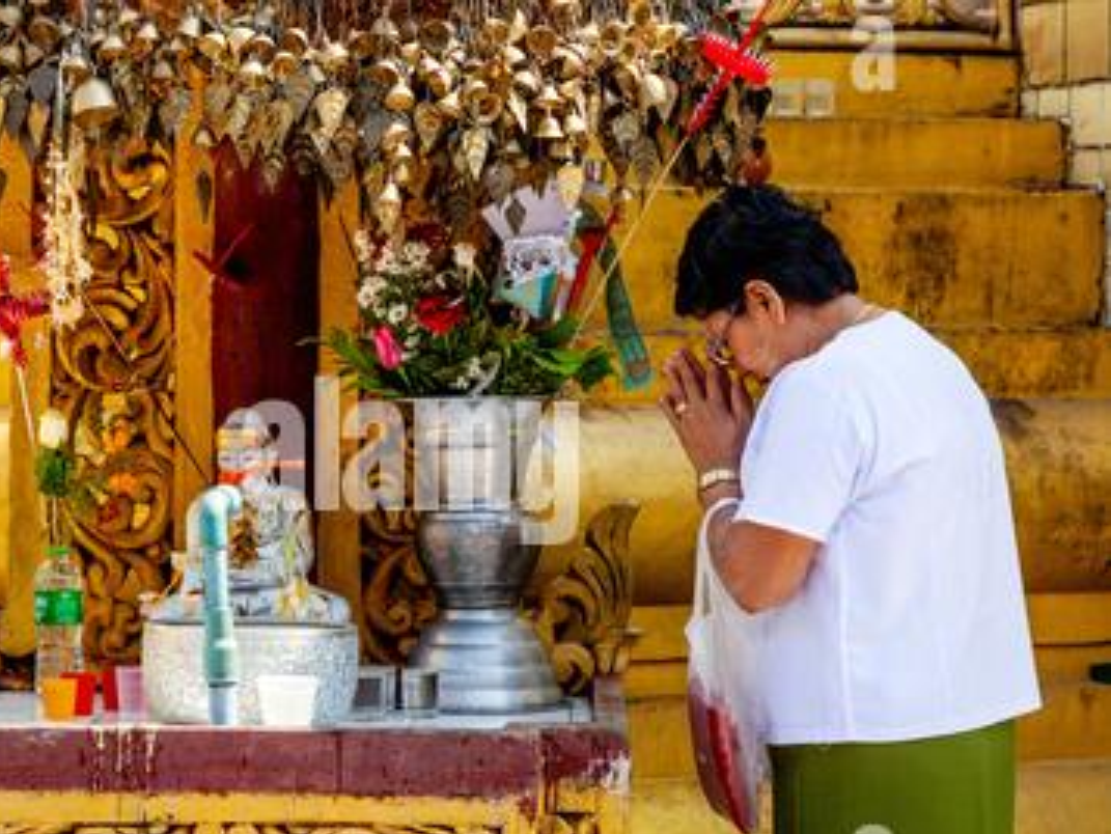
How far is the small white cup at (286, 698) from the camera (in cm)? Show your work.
Opposite edges: (257, 699), (316, 699)
True size ≈ 8.8 cm
Size in pixels = 316 − 257 = 59 px
Focal length ≈ 4740 px
Distance = focal length × true size ÷ size in pixels = 4740 × 8.8 ÷ 59 = 707.0 cm
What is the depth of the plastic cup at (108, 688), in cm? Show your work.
Opposite edges: (107, 664), (112, 712)
True size ≈ 7.7 cm
Size in pixels = √((112 − 107)² + (712 − 664)²) = 48 px
Distance = focal length × true size ÷ size in pixels = 4740 × 7.7 ÷ 48 = 760.4 cm
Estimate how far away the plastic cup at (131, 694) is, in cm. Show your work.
Opposite edges: (128, 665), (132, 717)
True size ≈ 8.2 cm
Size in pixels = √((132 − 128)² + (717 − 665)²) = 52 px
Distance = focal length × true size ÷ size in pixels = 4740 × 8.2 ÷ 52 = 747.5 cm
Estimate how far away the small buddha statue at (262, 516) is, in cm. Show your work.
Opposite edges: (249, 407), (249, 622)
True size ≈ 32.8 cm
Size in pixels = 622 − 407 = 215 px
Distance = focal length × true size ÷ size in pixels = 4740 × 32.8 ÷ 215 = 723.1 cm
